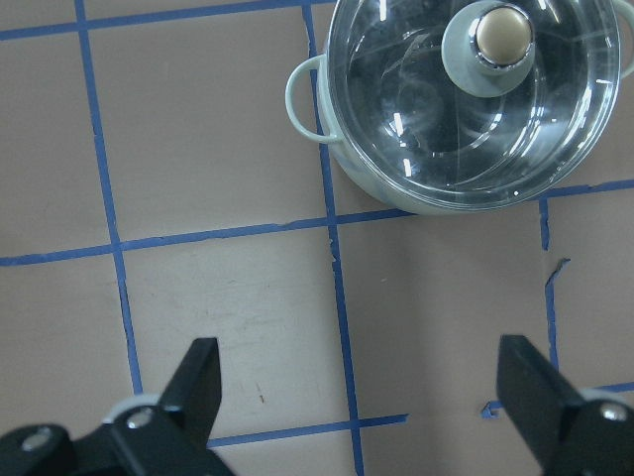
<question>What's the distance from my viewpoint to the surface at (188, 226)?</question>
<answer>The depth is 51.0 centimetres.</answer>
<question>Checking: how far is the surface at (218, 338) from my camera right now?</question>
<answer>It's 52.1 centimetres away.</answer>
<question>Could you estimate how far the surface at (265, 207) is from the camera?</question>
<answer>51.1 centimetres from the camera.</answer>
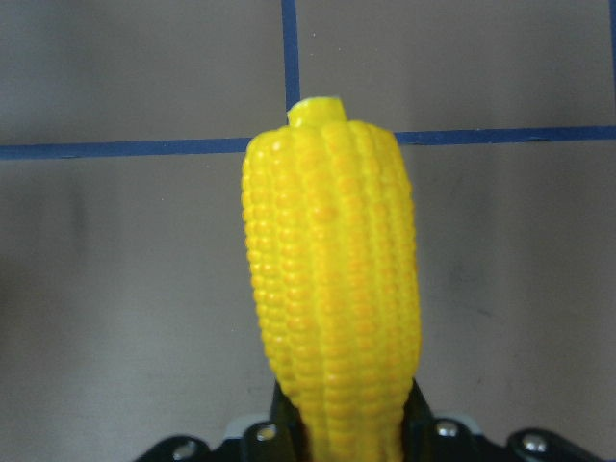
<question>What's the distance from my viewpoint to the surface at (67, 393)?</question>
<answer>The depth is 30.2 centimetres.</answer>
<question>Checking: how far is the surface at (310, 374) from my camera right now?</question>
<answer>It's 12.0 centimetres away.</answer>
<question>Could you estimate how far the surface at (350, 38) is from the camera?</question>
<answer>30.8 centimetres from the camera.</answer>
